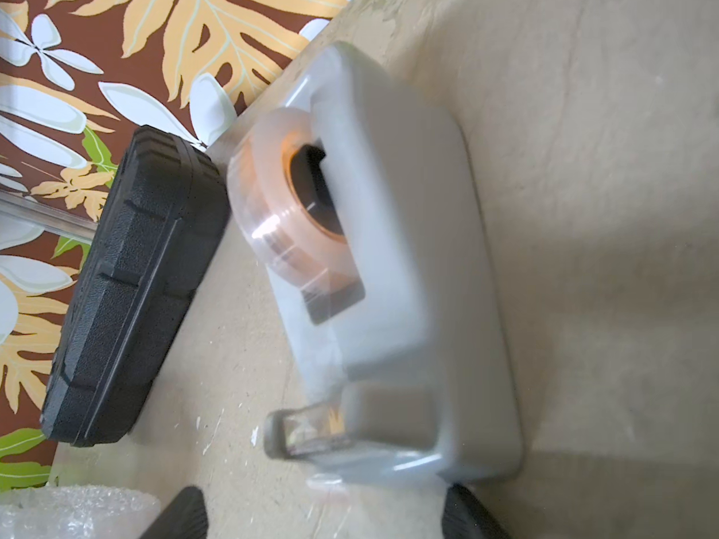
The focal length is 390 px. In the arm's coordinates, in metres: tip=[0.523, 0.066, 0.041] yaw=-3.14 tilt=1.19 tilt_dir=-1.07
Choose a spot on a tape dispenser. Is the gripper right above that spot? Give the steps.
Tape dispenser: pixel (400, 278)
Spot straight below the gripper: (403, 509)
Error right in the image ≈ 0.034 m
Error up in the image ≈ 0.044 m
Image right, in the arm's axes = (cos(yaw), sin(yaw)) = (cos(-3.14), sin(-3.14)) = (-1.000, -0.002)
Image up, in the arm's axes = (-sin(yaw), cos(yaw)) = (0.002, -1.000)
Move = error right × image right + error up × image up = 0.034 × (-1.000, -0.002) + 0.044 × (0.002, -1.000) = (-0.034, -0.044) m
New position = tip + move = (0.523, 0.066) + (-0.034, -0.044) = (0.489, 0.022) m
Distance to move = √((-0.034)² + (-0.044)²) = 0.056 m
Lined up (within 0.02 m)? 0.056 ≥ 0.02, so no
